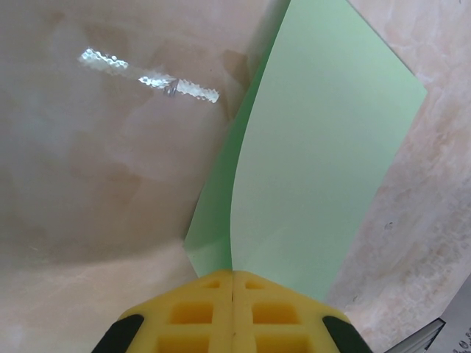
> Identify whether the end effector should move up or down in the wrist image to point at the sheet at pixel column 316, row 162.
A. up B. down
A
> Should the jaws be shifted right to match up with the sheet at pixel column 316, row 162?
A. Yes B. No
A
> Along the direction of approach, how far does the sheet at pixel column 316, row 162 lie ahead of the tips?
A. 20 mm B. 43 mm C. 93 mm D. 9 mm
B
